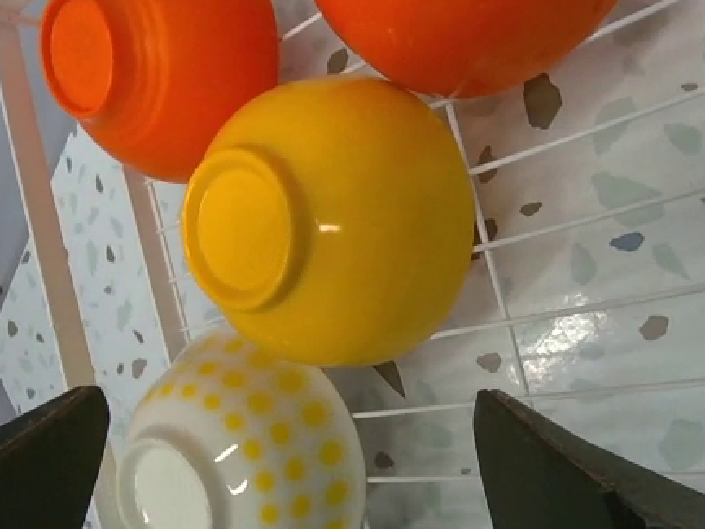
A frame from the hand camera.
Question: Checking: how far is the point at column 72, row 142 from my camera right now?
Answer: 0.44 m

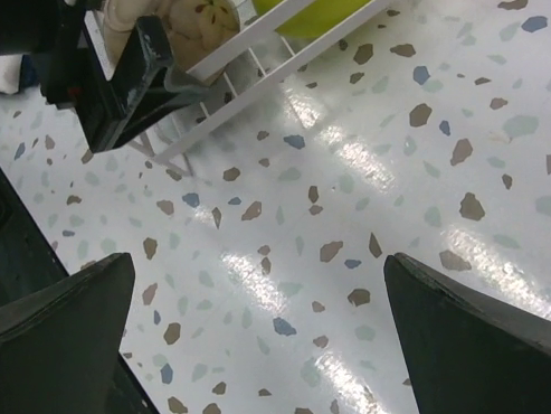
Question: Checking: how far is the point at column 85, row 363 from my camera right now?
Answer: 0.11 m

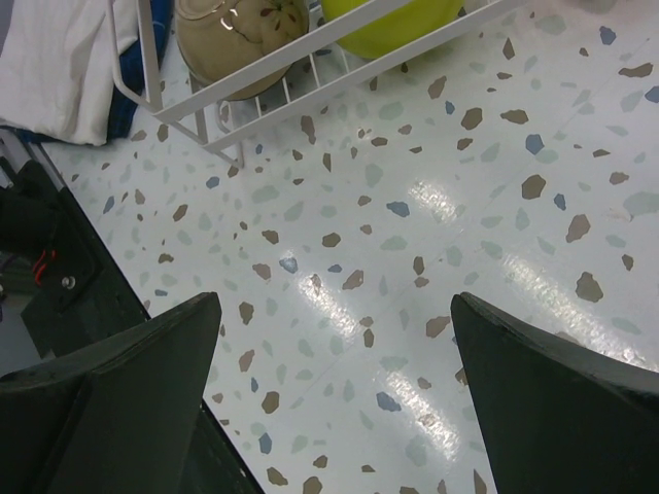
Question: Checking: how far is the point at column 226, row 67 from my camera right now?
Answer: 0.30 m

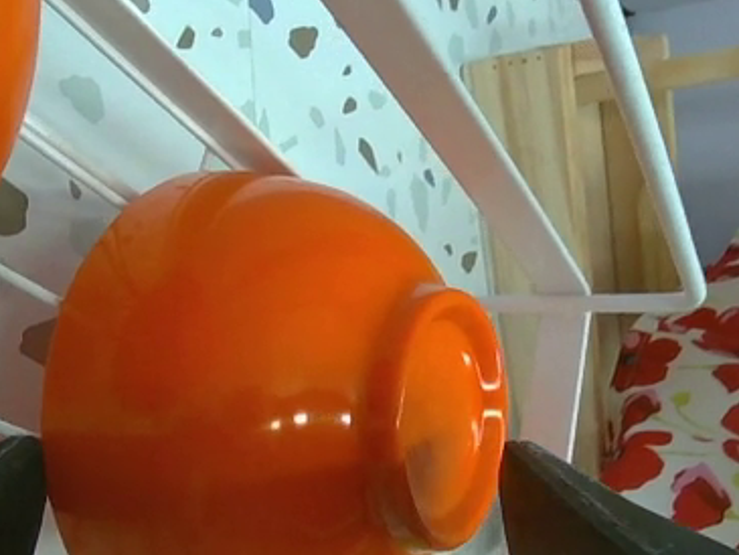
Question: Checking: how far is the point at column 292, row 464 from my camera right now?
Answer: 0.13 m

